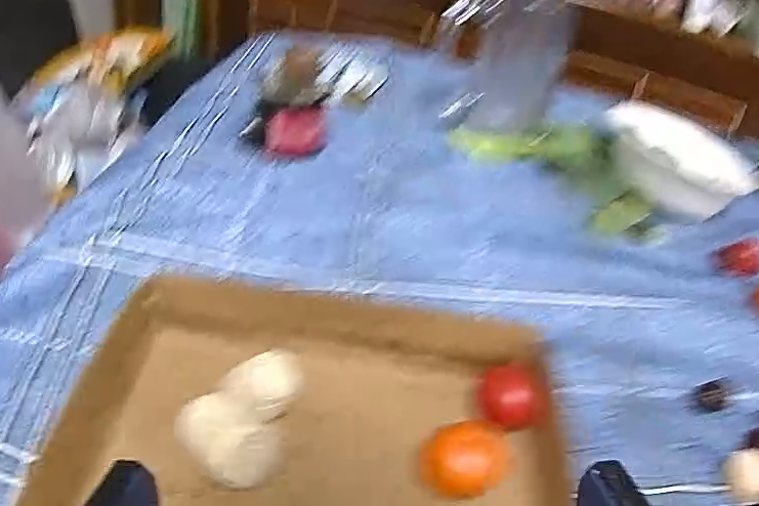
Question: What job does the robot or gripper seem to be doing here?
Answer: Sorting produce with a cardboard box

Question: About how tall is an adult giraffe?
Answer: About 5 metres

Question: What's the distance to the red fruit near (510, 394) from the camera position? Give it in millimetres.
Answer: Around 287 millimeters

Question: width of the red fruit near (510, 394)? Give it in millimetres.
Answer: Around 33 millimeters

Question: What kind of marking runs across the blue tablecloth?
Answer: White stripes

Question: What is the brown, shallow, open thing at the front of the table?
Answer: It is a cardboard box or tray with low sides.

